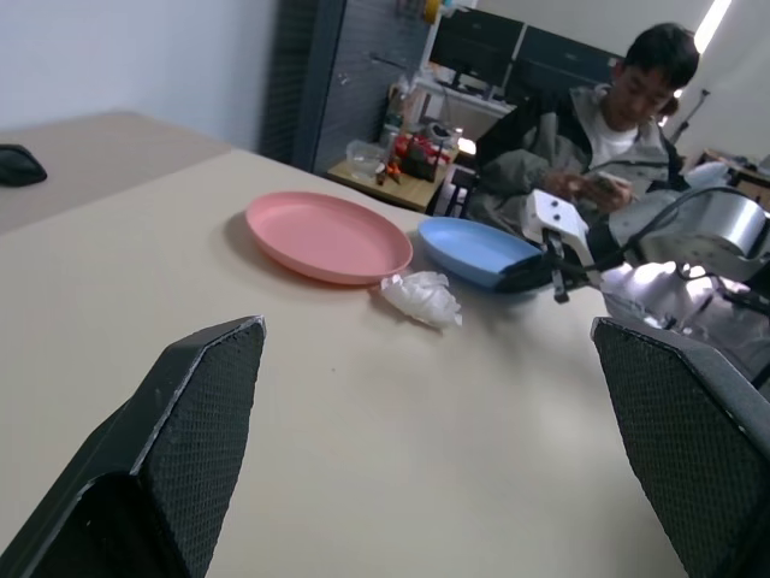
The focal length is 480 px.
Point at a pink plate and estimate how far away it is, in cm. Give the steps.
Position in the image: (325, 237)
Endpoints: (246, 216), (410, 260)
Size in pixels = sqrt((410 - 246)^2 + (260 - 216)^2) = 170 px
True size: about 18.4 cm
Depth = focal length * true size / size in pixels = 480 * 18.4 / 170 = 52.0 cm
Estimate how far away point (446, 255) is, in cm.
55.1
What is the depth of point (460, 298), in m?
0.533
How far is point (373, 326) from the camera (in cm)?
43.8
